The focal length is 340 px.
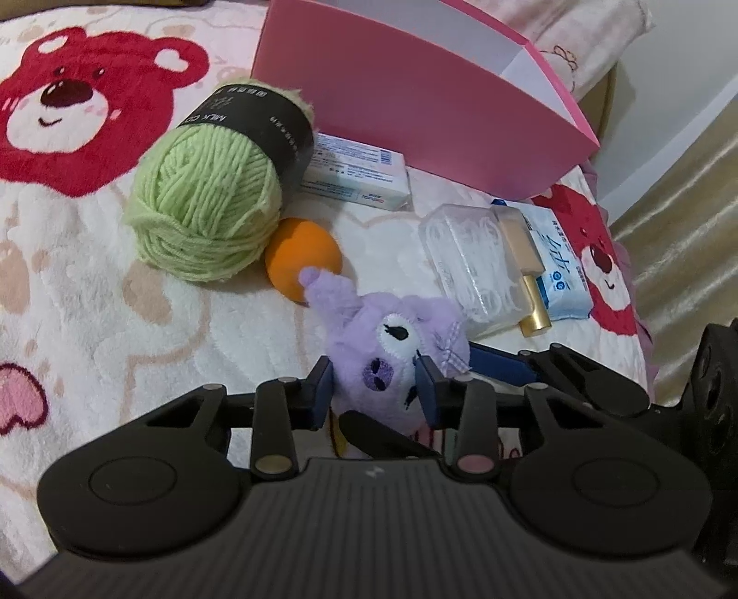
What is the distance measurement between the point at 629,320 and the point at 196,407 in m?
0.45

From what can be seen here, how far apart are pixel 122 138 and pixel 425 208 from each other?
23.7 centimetres

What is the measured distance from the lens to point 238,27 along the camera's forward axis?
27.0cm

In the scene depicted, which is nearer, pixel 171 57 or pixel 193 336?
pixel 193 336

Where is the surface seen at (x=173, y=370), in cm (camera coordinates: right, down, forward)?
(-9.2, 3.7, 13.8)

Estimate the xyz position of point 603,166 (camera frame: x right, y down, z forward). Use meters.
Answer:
(0.657, -0.355, 0.779)

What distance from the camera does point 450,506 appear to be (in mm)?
49

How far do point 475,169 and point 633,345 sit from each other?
28.5 cm

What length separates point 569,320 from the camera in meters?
0.29

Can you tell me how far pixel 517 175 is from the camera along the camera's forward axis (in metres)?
0.30

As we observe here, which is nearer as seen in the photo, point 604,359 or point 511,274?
point 511,274

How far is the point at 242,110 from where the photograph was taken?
0.14m

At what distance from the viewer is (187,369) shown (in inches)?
5.58

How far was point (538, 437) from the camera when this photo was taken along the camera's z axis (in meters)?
0.07

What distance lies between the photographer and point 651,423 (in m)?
0.12

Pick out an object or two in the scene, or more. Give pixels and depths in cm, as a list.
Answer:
- bear-print fleece blanket (92, 295): 13.0 cm

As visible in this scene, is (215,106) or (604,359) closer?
(215,106)

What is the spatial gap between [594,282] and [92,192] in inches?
18.20
